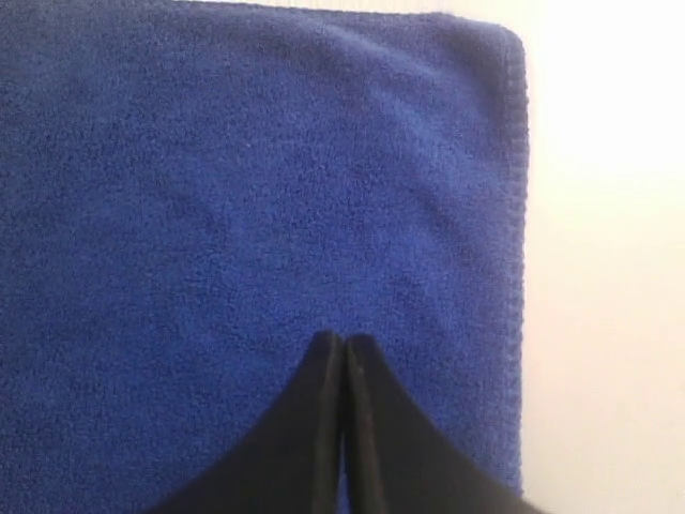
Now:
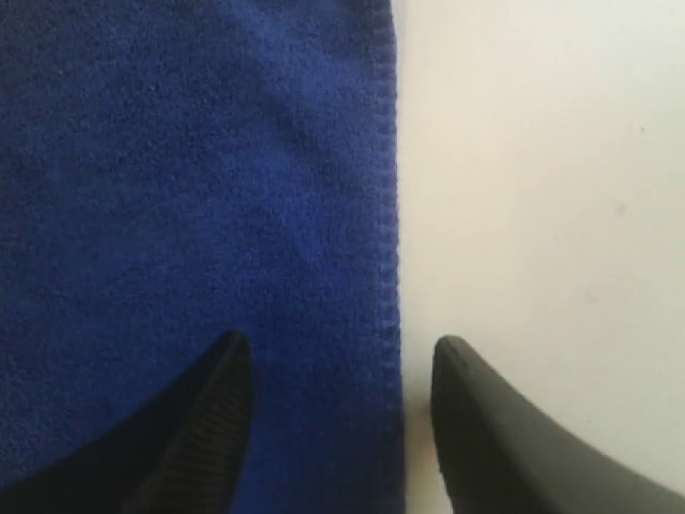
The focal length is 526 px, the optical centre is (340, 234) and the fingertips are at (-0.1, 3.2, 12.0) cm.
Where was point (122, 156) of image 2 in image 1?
[294, 221]
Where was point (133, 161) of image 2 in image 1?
[303, 226]
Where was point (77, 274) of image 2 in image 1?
[251, 317]
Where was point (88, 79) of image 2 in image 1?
[270, 154]
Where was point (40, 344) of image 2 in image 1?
[216, 374]
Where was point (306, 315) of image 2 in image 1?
[442, 376]
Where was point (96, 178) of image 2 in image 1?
[272, 237]
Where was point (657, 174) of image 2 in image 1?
out of view
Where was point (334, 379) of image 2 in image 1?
[465, 435]
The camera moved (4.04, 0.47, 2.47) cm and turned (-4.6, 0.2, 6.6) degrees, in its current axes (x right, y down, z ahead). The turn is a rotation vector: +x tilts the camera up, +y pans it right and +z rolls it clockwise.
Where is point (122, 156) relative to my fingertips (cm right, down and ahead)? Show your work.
Same point in image 1: (294, 221)
Lens distortion: small
With the camera's turn undone = (294, 221) rotated by (4.6, -0.2, -6.6) degrees = (288, 184)
Disparity in x = 288 - 122 = 166 px
Pixels from centre = 288 - 340 = -52 px
Depth = (focal length × move right - pixels from centre × move ahead) / disparity = (526 × 4.04 - (-52) × 2.47) / 166 = (2125.04 - (-128.44)) / 166 = 2253.48 / 166 = 13.6 cm
Right of the camera = (x - centre x) × depth / focal length = (122 - 340) × 13.6 / 526 = -5.6 cm
Down from the camera = (y - centre y) × depth / focal length = (156 - 234) × 13.6 / 526 = -2.0 cm
From the fingertips = (right, down, depth) - fingertips = (-5.6, -2.0, 13.6) - (-0.1, 3.2, 12.0) = (-5.5, -5.2, 1.6) cm
Between the fingers? no
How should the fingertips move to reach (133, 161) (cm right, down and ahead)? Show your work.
Same point in image 1: (303, 226)
Lens distortion: small
With the camera's turn undone = (303, 226) rotated by (4.6, -0.2, -6.6) degrees = (298, 188)
Disparity in x = 298 - 133 = 165 px
Pixels from centre = 298 - 340 = -42 px
Depth = (focal length × move right - pixels from centre × move ahead) / disparity = (526 × 4.04 - (-42) × 2.47) / 165 = (2125.04 - (-103.74)) / 165 = 2228.78 / 165 = 13.5 cm
Right of the camera = (x - centre x) × depth / focal length = (133 - 340) × 13.5 / 526 = -5.3 cm
Down from the camera = (y - centre y) × depth / focal length = (161 - 234) × 13.5 / 526 = -1.9 cm
From the fingertips = (right, down, depth) - fingertips = (-5.3, -1.9, 13.5) - (-0.1, 3.2, 12.0) = (-5.2, -5.1, 1.5) cm
Between the fingers? no
